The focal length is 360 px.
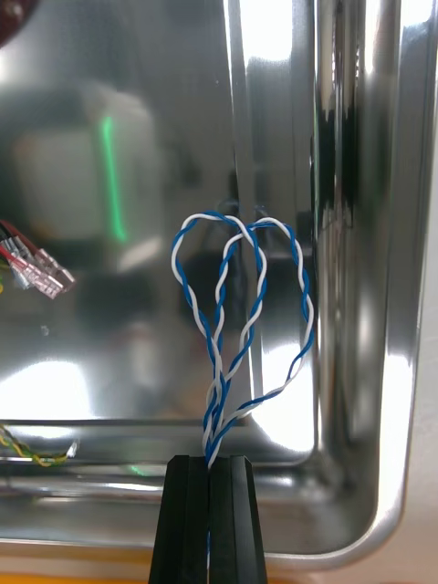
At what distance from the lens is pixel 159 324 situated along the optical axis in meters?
0.161

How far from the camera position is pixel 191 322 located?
159 millimetres

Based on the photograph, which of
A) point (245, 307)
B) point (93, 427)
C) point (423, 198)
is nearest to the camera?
point (423, 198)

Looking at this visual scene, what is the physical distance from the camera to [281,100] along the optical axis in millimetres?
129

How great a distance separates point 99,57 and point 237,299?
0.350 feet

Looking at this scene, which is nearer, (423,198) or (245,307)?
(423,198)

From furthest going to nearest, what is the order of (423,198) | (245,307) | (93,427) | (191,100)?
(93,427) > (245,307) > (191,100) > (423,198)

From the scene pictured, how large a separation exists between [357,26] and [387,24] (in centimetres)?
1.7

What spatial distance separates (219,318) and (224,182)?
56 mm

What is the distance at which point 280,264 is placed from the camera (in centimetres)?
14.7

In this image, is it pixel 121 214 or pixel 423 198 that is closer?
pixel 423 198

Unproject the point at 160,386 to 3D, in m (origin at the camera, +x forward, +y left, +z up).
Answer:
(0.171, 0.024, -0.045)

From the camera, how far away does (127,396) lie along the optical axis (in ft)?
0.573

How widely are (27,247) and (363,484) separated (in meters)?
0.174

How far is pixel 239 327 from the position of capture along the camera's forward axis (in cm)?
15.7

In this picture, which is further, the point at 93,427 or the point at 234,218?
the point at 93,427

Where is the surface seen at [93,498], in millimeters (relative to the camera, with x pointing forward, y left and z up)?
(183, 60, -106)

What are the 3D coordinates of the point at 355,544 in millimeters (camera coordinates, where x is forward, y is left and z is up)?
(147, -60, -105)

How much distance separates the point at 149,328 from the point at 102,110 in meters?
0.091

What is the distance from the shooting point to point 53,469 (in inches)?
7.53

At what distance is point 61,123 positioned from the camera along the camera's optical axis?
0.462 ft

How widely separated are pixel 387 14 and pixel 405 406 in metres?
0.123

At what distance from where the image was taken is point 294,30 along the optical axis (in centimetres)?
12.2
